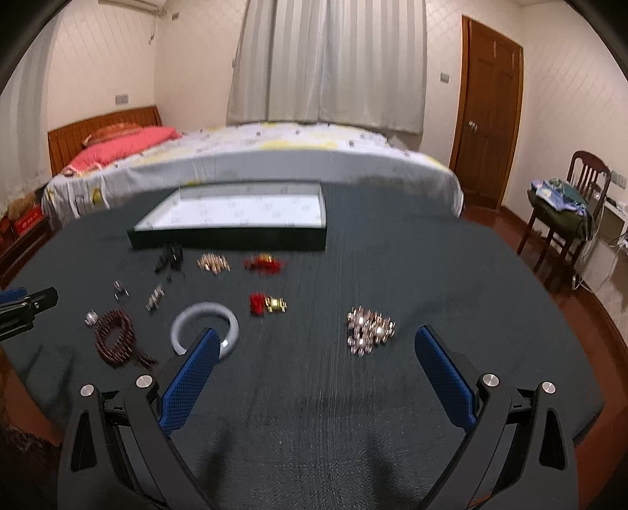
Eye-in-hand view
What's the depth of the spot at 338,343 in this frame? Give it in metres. The depth is 0.210 metres.
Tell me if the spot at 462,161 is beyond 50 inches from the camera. yes
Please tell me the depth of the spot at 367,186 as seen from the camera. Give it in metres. Its depth is about 0.605 metres.
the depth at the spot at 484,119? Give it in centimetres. 154.9 centimetres.
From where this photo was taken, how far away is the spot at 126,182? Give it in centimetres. Roughly 66.2 centimetres.
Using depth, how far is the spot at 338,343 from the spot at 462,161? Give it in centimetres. I get 236.5 centimetres.
